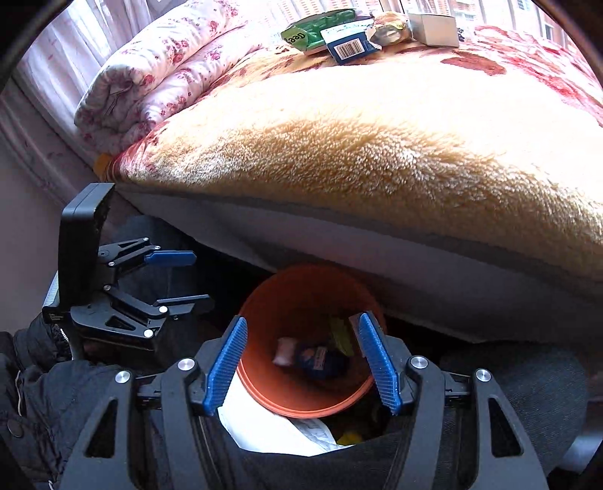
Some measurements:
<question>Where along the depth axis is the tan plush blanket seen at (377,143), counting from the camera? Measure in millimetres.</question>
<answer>109 millimetres.</answer>
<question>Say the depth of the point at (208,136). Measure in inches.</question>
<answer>8.1 inches.</answer>
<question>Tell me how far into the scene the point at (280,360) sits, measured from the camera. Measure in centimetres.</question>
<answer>40.8 centimetres.</answer>
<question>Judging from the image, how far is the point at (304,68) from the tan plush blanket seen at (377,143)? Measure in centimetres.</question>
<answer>28.4 centimetres.</answer>
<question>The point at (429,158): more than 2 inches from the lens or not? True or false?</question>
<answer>True.</answer>
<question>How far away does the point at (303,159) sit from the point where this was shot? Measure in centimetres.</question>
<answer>13.6 centimetres.</answer>
